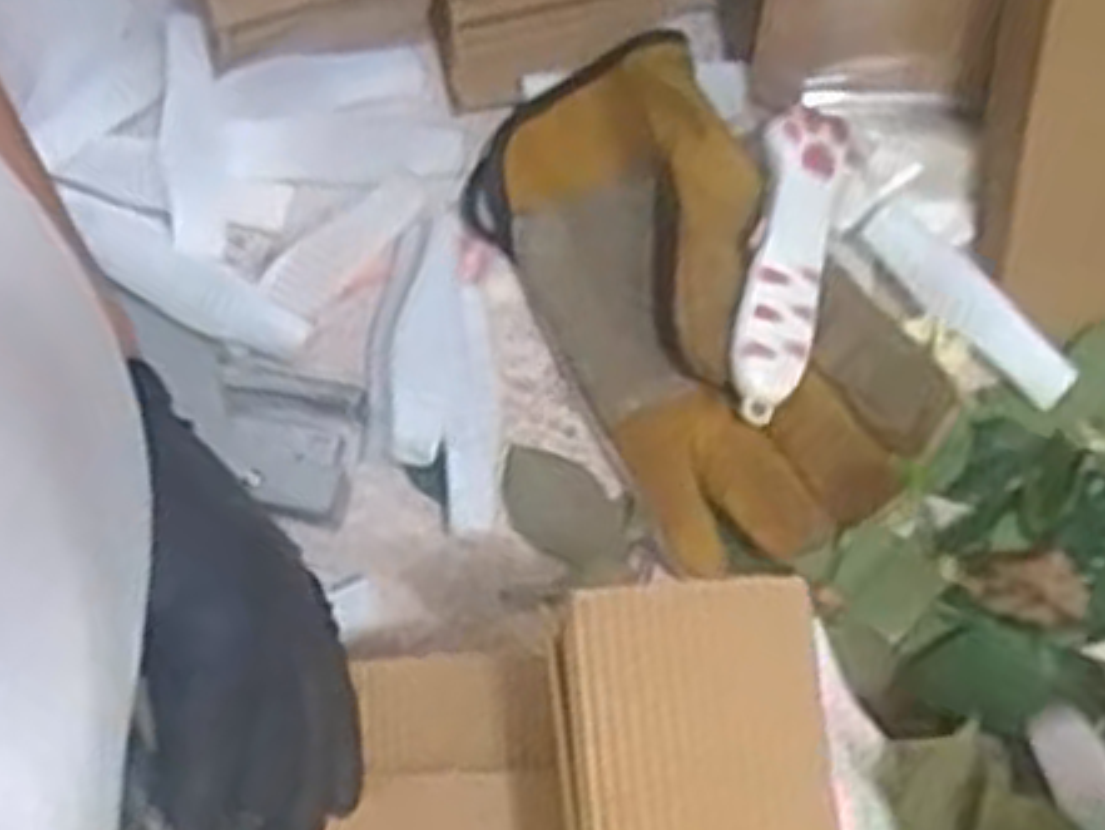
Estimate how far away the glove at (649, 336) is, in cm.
62.1
